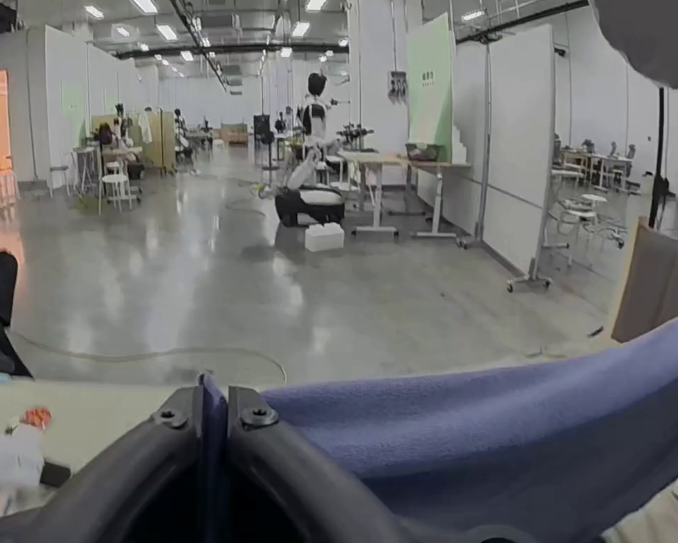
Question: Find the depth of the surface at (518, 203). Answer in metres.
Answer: Roughly 2.912 m.

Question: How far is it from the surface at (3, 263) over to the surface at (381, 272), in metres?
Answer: Roughly 2.490 m.

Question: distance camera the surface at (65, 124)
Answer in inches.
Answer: Roughly 203.3 in.

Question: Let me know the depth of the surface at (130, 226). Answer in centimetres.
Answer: Roughly 378.7 cm.

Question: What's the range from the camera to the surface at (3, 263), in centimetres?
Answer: Roughly 104.1 cm.

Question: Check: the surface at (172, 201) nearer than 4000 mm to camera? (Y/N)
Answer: N.

